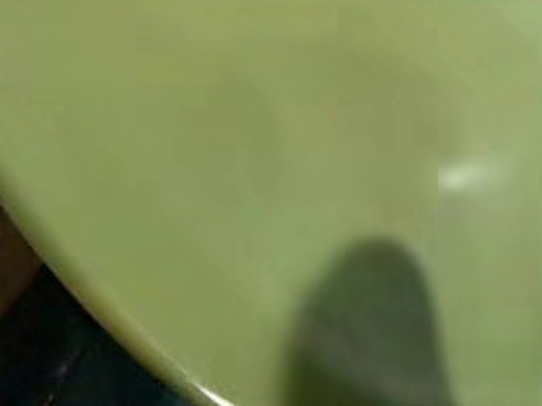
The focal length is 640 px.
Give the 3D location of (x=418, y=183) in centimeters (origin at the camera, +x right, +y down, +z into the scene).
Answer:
(2.6, -0.3, 11.3)

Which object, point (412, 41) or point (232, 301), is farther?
point (412, 41)

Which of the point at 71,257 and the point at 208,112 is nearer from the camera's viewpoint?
the point at 71,257

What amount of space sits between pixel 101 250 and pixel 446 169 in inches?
2.87

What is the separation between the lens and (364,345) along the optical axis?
0.090 meters

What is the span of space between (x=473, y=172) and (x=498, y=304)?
0.027m

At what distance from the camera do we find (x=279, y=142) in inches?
3.69

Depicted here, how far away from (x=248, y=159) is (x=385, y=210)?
0.098 feet

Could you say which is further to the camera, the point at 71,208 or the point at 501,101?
the point at 501,101

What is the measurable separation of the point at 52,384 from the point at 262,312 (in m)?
0.025

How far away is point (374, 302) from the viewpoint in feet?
0.315

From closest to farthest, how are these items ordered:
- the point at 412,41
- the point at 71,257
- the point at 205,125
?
the point at 71,257 → the point at 205,125 → the point at 412,41

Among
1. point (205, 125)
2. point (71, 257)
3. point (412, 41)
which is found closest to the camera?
point (71, 257)

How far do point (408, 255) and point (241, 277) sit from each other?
3.8 centimetres

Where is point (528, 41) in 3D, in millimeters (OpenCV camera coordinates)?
(60, -37, 142)

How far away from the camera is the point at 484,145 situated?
126 millimetres

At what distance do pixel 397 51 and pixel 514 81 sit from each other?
3.6 centimetres

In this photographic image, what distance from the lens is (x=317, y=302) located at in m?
0.088

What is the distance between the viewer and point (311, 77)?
0.102 metres

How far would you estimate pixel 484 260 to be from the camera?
0.378 ft

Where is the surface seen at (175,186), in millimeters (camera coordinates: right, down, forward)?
(-11, -2, 76)

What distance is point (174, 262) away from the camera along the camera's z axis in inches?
2.84

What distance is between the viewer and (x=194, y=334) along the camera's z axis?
0.230ft
